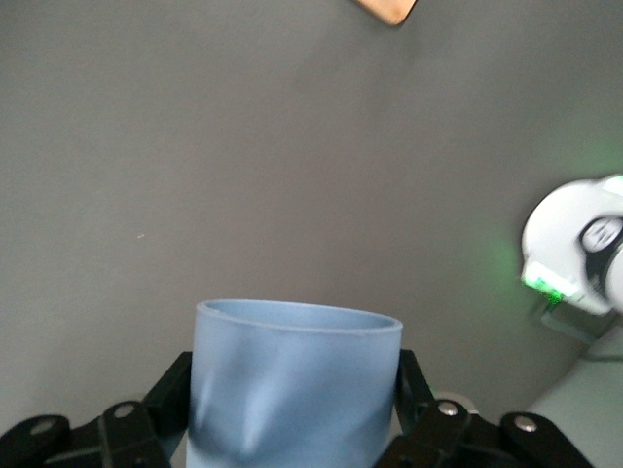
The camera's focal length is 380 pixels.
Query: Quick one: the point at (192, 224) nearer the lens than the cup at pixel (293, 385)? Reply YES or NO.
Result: NO
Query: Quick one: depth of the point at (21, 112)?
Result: 46.2 cm
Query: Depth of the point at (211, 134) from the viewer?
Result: 48.5 cm
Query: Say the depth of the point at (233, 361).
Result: 11.0 cm
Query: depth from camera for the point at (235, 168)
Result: 50.0 cm
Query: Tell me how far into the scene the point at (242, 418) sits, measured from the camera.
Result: 10.9 cm
